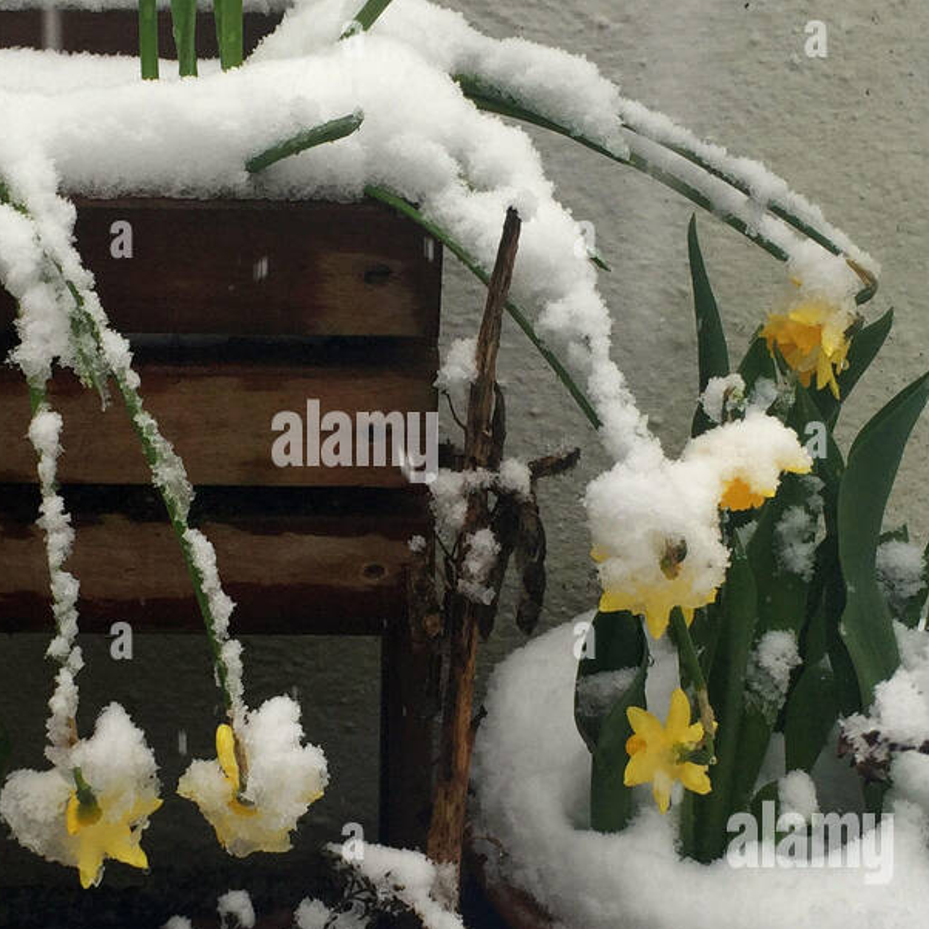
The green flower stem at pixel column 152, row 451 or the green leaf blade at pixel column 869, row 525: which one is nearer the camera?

The closer one is the green flower stem.

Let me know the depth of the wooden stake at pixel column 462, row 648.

Its depth is about 83.2cm.

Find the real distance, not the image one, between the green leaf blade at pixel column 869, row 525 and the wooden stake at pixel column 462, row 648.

The distance is about 19.7cm.

